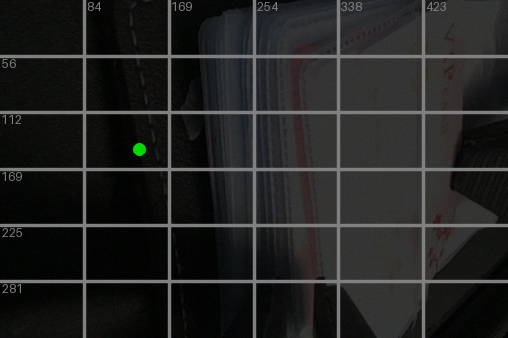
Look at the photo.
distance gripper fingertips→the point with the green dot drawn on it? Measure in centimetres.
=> 4.4
